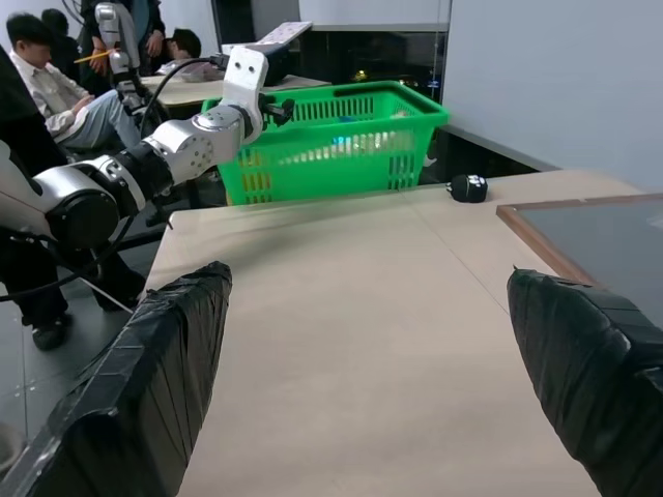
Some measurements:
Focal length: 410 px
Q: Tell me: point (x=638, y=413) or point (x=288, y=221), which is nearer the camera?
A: point (x=638, y=413)
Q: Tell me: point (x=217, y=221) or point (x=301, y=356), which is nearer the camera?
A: point (x=301, y=356)
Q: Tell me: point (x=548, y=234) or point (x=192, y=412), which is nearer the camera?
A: point (x=192, y=412)
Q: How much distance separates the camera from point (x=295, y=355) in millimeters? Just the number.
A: 367
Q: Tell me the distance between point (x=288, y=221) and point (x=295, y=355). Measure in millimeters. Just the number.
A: 270
